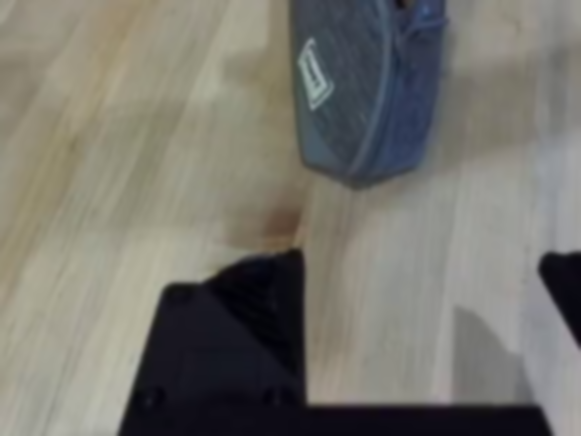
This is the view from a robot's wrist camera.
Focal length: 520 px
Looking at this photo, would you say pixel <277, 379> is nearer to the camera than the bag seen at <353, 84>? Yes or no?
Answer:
Yes.
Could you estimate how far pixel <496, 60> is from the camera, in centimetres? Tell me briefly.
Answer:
37.1 cm, roughly.
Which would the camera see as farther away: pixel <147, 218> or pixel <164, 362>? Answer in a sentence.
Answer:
My answer is pixel <147, 218>.
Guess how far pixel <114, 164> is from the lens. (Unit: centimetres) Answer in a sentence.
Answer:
I'd estimate 31.7 cm.
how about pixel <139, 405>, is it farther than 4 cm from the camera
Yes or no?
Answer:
Yes.
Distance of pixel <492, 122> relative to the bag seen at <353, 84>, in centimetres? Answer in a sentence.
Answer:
That's roughly 12.8 cm.
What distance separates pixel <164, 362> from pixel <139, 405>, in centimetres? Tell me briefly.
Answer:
Somewhere around 1.0 cm.
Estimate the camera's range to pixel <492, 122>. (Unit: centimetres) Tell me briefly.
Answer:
Approximately 34.8 cm.
